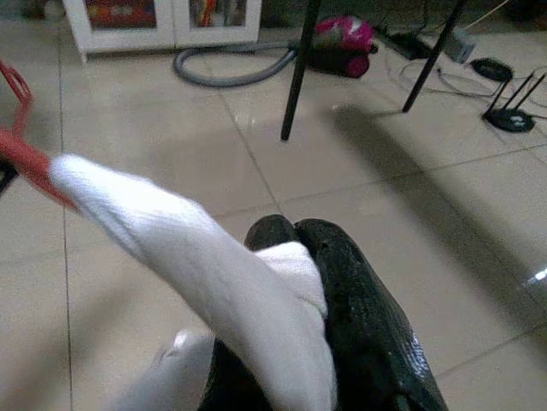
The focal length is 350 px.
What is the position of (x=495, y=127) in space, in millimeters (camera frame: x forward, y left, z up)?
(1300, -839, 277)

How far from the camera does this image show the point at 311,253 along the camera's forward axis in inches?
2.76

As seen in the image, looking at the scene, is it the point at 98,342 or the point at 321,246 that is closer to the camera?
the point at 321,246

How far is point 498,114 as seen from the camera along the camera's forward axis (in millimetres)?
1301

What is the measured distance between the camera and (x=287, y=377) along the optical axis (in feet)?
0.215

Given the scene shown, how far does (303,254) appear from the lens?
6.8cm

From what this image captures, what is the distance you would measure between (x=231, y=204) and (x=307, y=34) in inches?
18.56

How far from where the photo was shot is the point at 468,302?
0.841 metres

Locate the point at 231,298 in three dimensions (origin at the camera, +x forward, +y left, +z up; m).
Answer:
(0.067, 0.008, -0.019)

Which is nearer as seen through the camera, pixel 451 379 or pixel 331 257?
pixel 331 257

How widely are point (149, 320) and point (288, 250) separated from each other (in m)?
0.738

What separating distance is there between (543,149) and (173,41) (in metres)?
1.399

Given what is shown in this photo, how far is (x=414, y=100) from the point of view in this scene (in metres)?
1.347

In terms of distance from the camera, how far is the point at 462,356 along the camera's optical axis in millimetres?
767

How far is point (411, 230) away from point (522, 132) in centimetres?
74.3

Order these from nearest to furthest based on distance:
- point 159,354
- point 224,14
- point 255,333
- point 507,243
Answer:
1. point 255,333
2. point 159,354
3. point 507,243
4. point 224,14

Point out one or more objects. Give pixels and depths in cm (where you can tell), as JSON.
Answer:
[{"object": "white cloth", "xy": [214, 283], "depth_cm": 6.7}, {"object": "red hanger", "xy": [21, 150]}]

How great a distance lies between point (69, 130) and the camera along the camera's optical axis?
3.337 ft
